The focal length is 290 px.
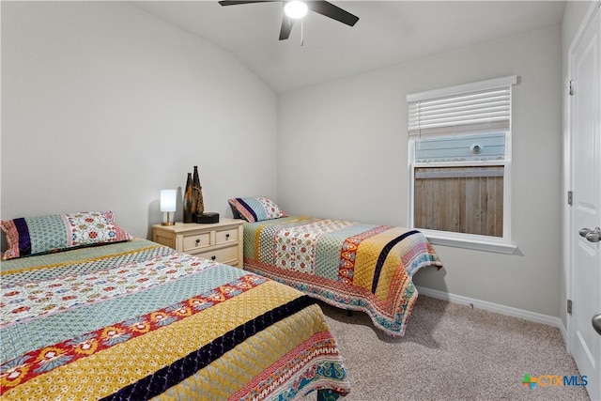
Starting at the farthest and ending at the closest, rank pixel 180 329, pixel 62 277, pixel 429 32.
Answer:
pixel 429 32
pixel 62 277
pixel 180 329

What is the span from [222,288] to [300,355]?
0.46 m

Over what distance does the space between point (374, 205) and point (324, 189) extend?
729mm

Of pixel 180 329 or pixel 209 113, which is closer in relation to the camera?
pixel 180 329

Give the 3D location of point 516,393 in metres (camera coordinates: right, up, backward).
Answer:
(1.24, -1.11, -1.67)

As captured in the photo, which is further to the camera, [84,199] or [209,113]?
[209,113]

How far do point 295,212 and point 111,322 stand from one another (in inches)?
127

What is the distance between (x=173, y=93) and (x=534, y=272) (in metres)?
3.85

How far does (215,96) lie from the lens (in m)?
3.48

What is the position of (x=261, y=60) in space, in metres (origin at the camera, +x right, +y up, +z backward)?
(-0.49, 1.76, -3.68)

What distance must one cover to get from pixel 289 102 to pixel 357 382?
3525 mm

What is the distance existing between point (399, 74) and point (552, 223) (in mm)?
2045

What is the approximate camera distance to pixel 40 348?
87cm

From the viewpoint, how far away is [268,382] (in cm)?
105

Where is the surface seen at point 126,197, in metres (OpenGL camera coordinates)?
(-1.63, 0.03, -2.73)

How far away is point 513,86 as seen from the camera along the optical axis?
2621 mm

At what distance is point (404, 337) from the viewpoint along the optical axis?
7.43ft

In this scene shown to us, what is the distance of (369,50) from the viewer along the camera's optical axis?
3133mm

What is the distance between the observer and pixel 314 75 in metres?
3.73

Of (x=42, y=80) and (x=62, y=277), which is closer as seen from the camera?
(x=62, y=277)

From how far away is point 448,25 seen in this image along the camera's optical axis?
2.65m

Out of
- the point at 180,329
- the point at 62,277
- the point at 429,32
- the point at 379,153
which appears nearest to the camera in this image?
the point at 180,329

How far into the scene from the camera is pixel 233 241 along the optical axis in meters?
3.05
